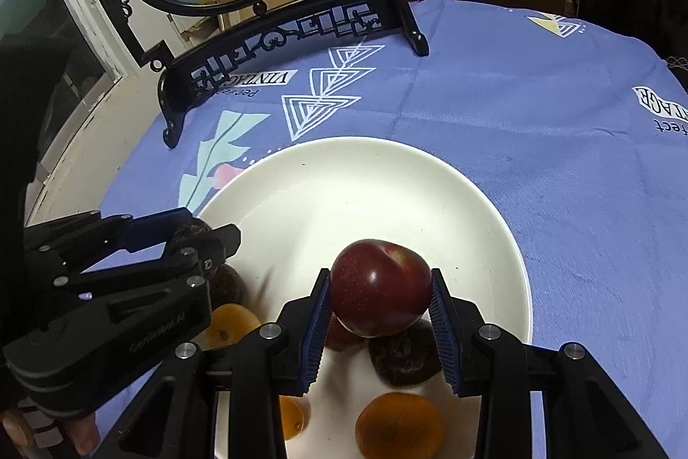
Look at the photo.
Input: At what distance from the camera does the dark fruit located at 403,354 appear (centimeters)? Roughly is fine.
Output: approximately 14 centimeters
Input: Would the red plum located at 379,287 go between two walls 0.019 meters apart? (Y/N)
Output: N
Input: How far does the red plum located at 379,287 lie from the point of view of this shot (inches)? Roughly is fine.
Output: approximately 4 inches
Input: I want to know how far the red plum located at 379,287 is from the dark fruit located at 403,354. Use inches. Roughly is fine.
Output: approximately 3 inches
